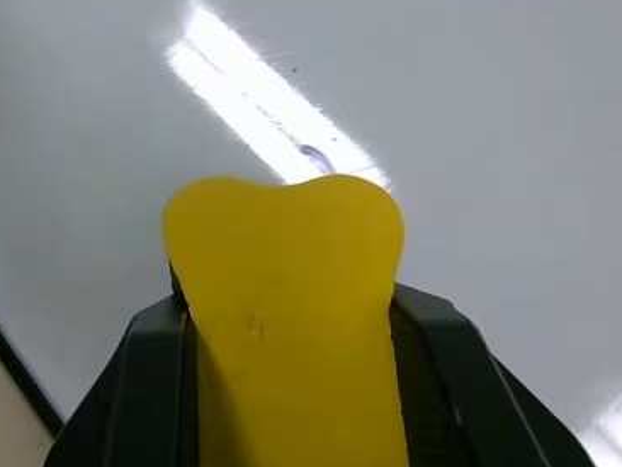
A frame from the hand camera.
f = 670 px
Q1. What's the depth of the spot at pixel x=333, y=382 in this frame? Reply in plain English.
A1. The z-distance from the camera to the spot at pixel x=333, y=382 is 8.6 cm.

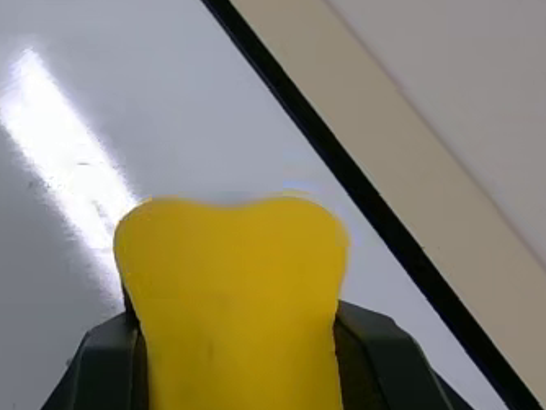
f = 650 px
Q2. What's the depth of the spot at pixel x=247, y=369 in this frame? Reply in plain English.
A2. The z-distance from the camera to the spot at pixel x=247, y=369 is 8.6 cm.

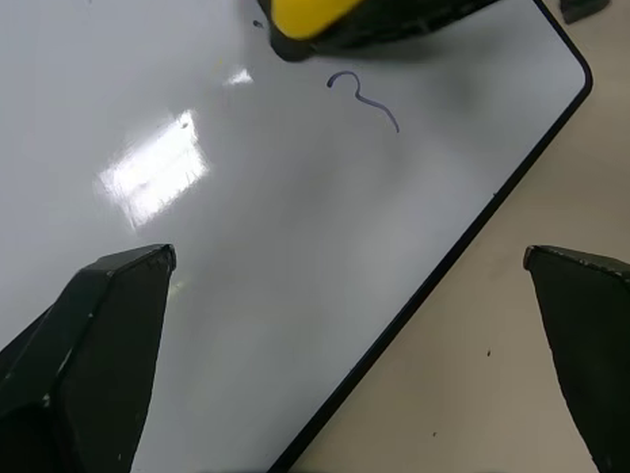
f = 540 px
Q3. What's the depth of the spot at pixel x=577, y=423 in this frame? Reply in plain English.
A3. The z-distance from the camera to the spot at pixel x=577, y=423 is 8.6 cm.

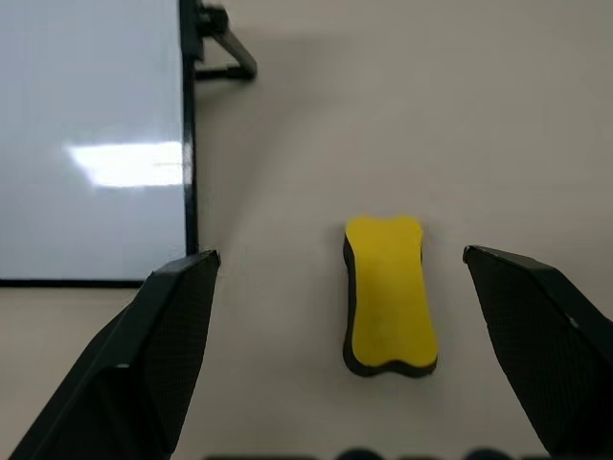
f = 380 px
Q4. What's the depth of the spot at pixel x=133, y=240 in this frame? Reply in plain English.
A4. The z-distance from the camera to the spot at pixel x=133, y=240 is 18.6 cm.

